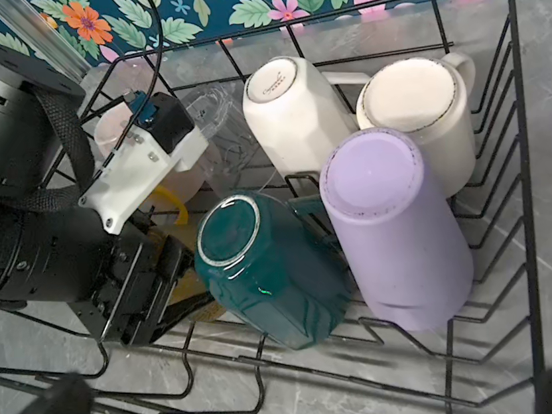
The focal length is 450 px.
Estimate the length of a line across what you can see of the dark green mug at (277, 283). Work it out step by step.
Physical span: about 12.5 cm
Endpoints: (240, 191), (303, 348)
Apparent span = sqrt((303 - 240)^2 + (348 - 191)^2) = 169 px
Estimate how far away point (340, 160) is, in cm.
26.2
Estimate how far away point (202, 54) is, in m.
0.706
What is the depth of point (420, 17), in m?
0.537
